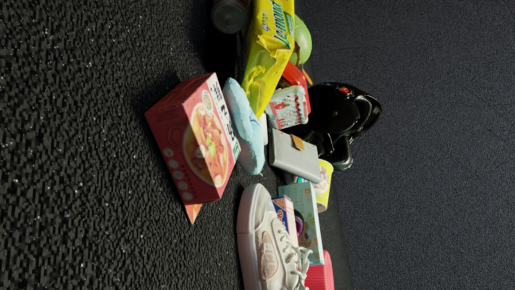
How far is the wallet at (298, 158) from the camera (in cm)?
82.2
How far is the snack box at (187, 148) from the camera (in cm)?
39.6
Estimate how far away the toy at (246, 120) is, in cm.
51.2
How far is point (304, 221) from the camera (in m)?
0.751
